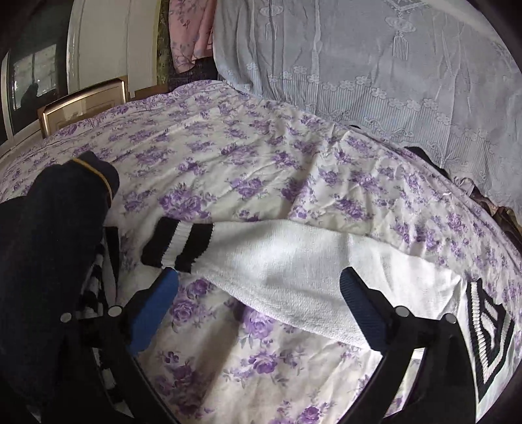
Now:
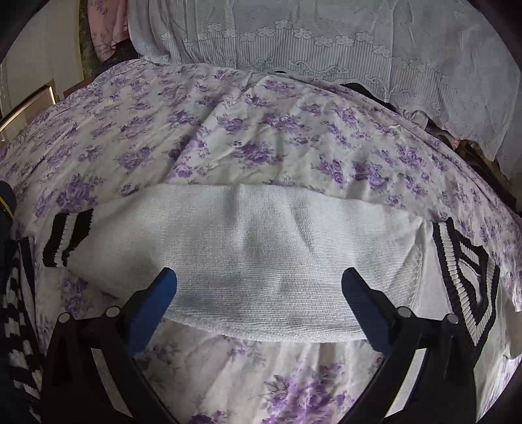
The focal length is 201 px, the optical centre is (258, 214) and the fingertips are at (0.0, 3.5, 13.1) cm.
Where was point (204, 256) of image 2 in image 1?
[326, 284]
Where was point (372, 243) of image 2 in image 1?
[425, 291]
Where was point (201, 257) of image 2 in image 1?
[324, 284]
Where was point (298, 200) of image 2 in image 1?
[385, 252]
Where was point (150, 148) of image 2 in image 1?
[262, 181]
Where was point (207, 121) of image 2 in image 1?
[312, 170]
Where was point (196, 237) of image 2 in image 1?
[319, 269]
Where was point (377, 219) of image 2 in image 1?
[430, 273]
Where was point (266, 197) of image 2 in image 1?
[366, 246]
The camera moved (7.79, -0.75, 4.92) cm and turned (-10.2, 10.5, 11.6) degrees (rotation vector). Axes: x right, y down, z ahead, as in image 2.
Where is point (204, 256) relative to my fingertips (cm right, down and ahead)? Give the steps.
Match in image 1: (326, 284)
Lens distortion: too large to triangulate
Depth ≈ 13.7 cm
Right of the camera ≈ -3.9 cm
Down from the camera ≈ 3.0 cm
From the fingertips = (right, down, depth) − fingertips = (-3.9, 3.0, 13.7) − (0.0, 3.5, 13.1) = (-3.9, -0.5, 0.6) cm
Is that point where the fingertips would close? maybe
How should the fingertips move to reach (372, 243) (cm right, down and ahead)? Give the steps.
Match in image 1: (425, 291)
Lens distortion: too large to triangulate
Depth ≈ 17.7 cm
Right of the camera ≈ 11.4 cm
Down from the camera ≈ 3.0 cm
From the fingertips = (right, down, depth) − fingertips = (11.4, 3.0, 17.7) − (0.0, 3.5, 13.1) = (11.4, -0.5, 4.6) cm
Is that point where the fingertips would close? no
